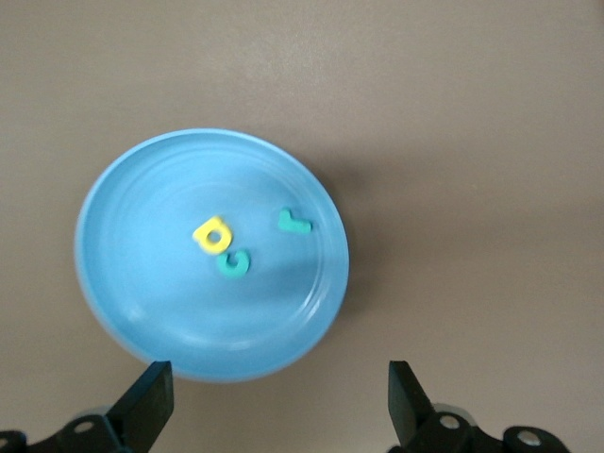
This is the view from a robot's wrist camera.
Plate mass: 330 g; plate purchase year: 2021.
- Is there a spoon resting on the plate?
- No, there is not.
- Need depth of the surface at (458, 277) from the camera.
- 30.7 cm
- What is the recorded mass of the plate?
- The recorded mass of the plate is 330 g.
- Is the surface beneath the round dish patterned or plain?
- Plain, without a pattern.
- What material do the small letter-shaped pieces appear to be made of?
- They appear to be made of foam or plastic.
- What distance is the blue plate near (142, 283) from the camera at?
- 28.7 cm
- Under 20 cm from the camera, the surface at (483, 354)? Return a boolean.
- false
